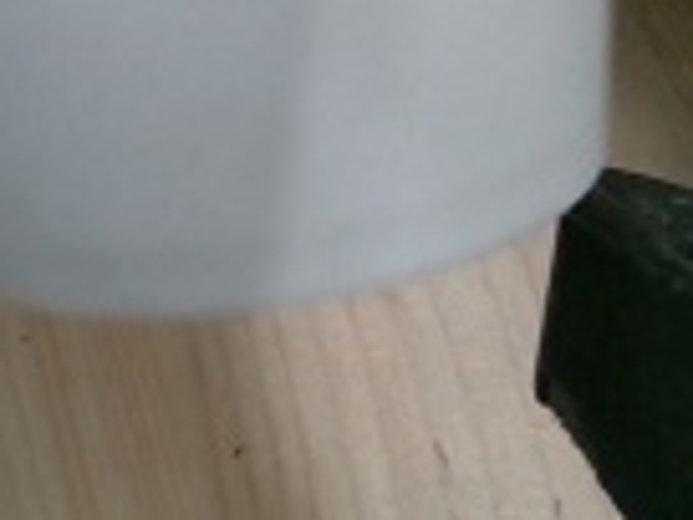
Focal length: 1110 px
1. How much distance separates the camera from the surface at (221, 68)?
7.8 centimeters.
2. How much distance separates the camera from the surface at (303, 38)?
7.8 centimeters.
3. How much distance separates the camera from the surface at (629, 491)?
9.5 centimeters.
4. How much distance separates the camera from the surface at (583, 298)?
9.8 centimeters.
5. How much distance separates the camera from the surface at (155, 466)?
17.3 centimeters.
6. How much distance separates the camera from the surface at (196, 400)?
17.7 centimeters.
